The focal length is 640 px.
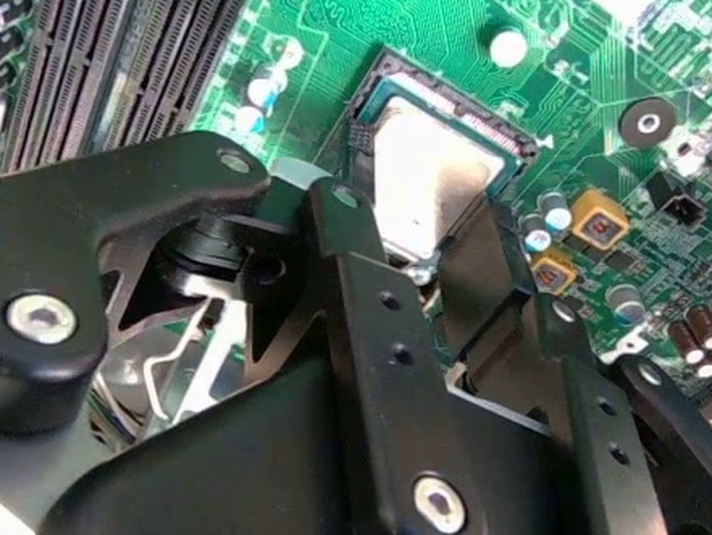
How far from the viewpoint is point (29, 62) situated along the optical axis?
14.2cm

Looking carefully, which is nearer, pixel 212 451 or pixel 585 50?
pixel 212 451

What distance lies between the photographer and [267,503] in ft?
0.21

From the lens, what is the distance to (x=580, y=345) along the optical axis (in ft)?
0.39

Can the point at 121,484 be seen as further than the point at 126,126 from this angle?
No

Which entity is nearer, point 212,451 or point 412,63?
point 212,451

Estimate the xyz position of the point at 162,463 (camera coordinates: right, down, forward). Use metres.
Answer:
(-0.019, 0.019, 0.062)

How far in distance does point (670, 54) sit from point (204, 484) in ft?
0.41

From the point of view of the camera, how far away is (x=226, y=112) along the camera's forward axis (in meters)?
0.15

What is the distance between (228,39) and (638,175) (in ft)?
0.32

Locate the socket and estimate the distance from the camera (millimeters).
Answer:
(380, 67), 137 millimeters

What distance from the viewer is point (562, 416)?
0.10 meters

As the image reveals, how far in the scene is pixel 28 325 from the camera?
0.06m

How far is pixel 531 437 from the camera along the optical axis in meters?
0.09

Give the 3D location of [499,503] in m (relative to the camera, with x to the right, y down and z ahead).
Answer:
(0.018, 0.029, 0.078)

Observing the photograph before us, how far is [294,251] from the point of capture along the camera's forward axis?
0.11 metres
